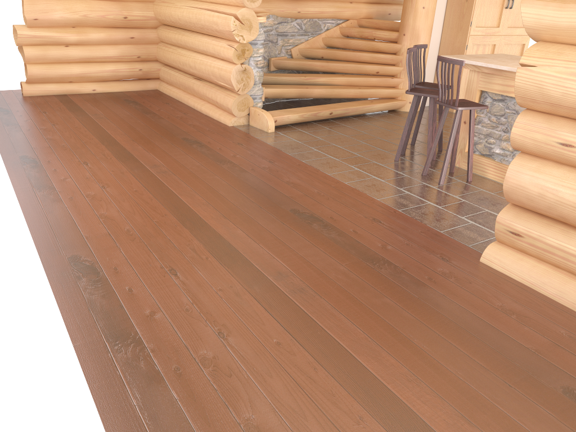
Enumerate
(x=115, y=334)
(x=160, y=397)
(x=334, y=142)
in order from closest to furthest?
(x=160, y=397), (x=115, y=334), (x=334, y=142)

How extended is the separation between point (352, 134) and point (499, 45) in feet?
12.6

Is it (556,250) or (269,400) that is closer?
(269,400)

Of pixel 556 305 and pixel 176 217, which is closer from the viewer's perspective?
pixel 556 305

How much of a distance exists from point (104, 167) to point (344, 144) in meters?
3.10

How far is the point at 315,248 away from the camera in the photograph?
13.1ft

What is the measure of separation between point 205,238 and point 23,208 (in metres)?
1.72

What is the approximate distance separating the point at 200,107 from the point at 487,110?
443 centimetres

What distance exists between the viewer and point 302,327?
120 inches

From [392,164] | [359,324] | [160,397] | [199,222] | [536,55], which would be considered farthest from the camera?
[392,164]

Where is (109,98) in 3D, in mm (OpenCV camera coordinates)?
(-3103, -2038, 8668)

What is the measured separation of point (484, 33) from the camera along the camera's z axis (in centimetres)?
866

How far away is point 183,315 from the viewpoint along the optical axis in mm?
3082

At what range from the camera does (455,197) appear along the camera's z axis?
516 cm

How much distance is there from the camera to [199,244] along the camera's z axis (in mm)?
3937

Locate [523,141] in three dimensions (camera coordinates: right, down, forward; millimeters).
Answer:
(1669, -527, 3529)

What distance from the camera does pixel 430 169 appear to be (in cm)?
596

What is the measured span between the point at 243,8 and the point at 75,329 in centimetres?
520

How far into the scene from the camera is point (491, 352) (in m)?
2.90

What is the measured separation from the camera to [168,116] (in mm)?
7697

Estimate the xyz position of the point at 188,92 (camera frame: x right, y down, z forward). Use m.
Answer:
(-1.71, -2.13, 8.61)

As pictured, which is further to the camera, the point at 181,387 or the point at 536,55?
the point at 536,55

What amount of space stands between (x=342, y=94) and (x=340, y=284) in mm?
5416
